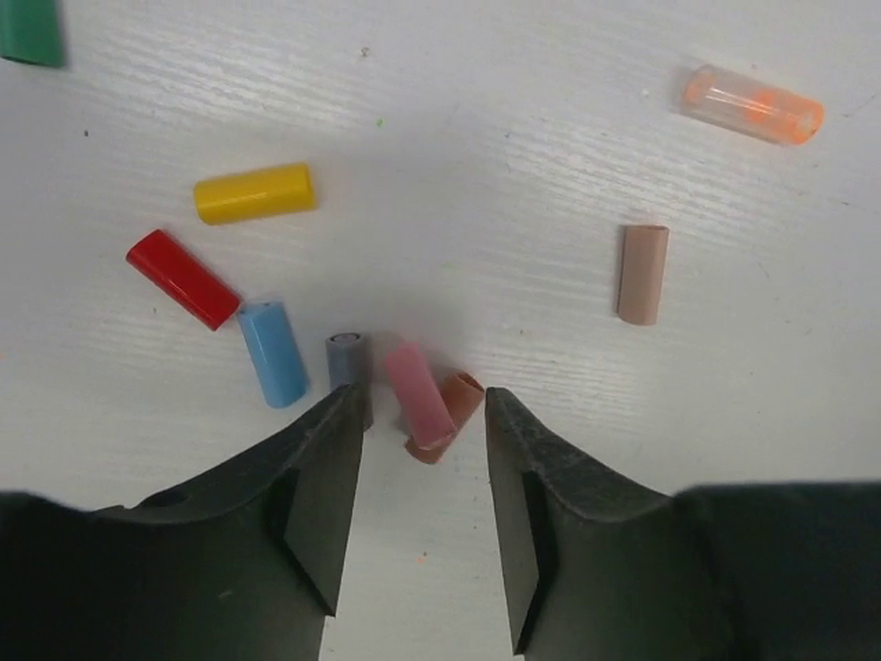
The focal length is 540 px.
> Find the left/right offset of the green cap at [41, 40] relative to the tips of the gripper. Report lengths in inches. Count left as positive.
+3.7
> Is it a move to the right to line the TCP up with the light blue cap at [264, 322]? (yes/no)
no
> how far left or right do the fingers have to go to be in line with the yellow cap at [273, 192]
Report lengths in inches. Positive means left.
+1.6
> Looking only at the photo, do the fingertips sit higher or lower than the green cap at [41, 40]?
lower
